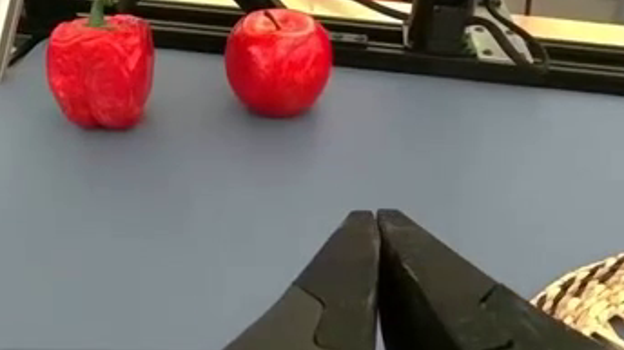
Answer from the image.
1. How much distance lies between the spot at x=380, y=102 and the spot at x=253, y=340, point to point?
[A] 0.598 m
[B] 0.425 m
[C] 0.842 m
[D] 0.302 m
B
2. Along the viewing direction, how far away is the spot at x=588, y=93?
[A] 0.744 m
[B] 0.348 m
[C] 1.086 m
[D] 0.509 m
D
3. Find the distance between the spot at x=516, y=207 and the spot at x=245, y=274.
[A] 0.178 m
[B] 0.115 m
A
4. Depth ordering question: the spot at x=245, y=274 in front of the spot at x=380, y=102 relative to the camera?
[A] No
[B] Yes
B
5. How far apart are the spot at x=254, y=316 and the spot at x=588, y=93 in real space, point to point?
[A] 0.630 m
[B] 0.373 m
B
6. Tell me how much more distant the spot at x=254, y=316 is than the spot at x=253, y=340.
[A] 0.393 m
[B] 0.232 m
B
